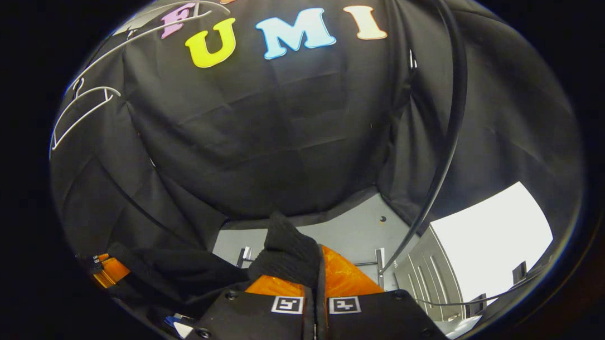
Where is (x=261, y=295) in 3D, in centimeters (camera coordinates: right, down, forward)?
(-2.1, 6.8, 6.4)

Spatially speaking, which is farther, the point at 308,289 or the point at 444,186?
the point at 444,186

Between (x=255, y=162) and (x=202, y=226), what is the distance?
0.767 meters

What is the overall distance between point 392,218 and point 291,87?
1055 mm

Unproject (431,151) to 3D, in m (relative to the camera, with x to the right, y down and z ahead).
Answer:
(0.679, -0.117, 0.761)

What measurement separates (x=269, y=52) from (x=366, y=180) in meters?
1.066

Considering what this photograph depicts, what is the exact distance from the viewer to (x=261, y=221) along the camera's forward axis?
125.1cm

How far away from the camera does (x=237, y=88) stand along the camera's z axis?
0.754 meters

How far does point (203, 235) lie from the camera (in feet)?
3.681

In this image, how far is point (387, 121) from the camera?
92.8cm

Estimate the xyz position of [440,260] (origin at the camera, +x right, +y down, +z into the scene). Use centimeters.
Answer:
(35.0, 26.8, 29.8)

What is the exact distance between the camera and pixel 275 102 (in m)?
0.805

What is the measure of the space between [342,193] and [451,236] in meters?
0.882

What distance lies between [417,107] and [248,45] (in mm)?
940

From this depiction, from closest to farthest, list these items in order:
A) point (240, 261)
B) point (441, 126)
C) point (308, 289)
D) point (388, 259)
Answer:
point (308, 289)
point (441, 126)
point (388, 259)
point (240, 261)

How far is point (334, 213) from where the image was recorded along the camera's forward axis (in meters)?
1.175

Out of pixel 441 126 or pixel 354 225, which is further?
pixel 354 225

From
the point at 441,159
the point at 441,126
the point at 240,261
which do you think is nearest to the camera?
the point at 441,159

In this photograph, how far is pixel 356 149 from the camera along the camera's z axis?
996mm

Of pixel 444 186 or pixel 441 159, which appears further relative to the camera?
pixel 444 186

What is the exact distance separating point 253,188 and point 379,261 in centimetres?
88.1

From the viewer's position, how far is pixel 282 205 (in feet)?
3.841

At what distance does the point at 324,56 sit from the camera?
0.687m
